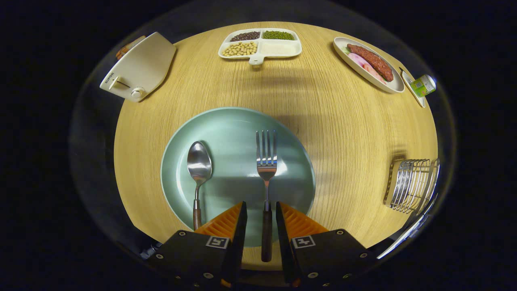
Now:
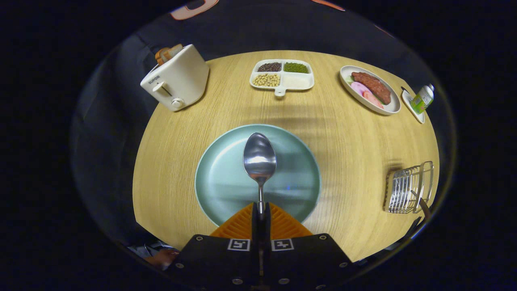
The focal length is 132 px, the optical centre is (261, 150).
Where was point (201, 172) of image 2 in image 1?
[168, 174]
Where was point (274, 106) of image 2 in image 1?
[249, 78]
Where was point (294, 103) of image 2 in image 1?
[276, 73]
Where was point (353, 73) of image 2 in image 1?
[348, 45]
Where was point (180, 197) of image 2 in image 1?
[158, 201]
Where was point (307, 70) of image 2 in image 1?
[292, 37]
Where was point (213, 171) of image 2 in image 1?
[180, 170]
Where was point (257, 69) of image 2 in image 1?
[229, 40]
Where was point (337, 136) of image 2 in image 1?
[335, 114]
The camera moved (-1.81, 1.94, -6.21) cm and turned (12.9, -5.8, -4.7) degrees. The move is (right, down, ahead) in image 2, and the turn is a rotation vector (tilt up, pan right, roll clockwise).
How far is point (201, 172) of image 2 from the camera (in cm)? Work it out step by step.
In image 1: (168, 174)
Lens distortion: too large to triangulate
Depth by eye ≈ 22.5 cm
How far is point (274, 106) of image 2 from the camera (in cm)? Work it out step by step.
In image 1: (249, 78)
Lens distortion: too large to triangulate
Depth by eye ≈ 28.4 cm
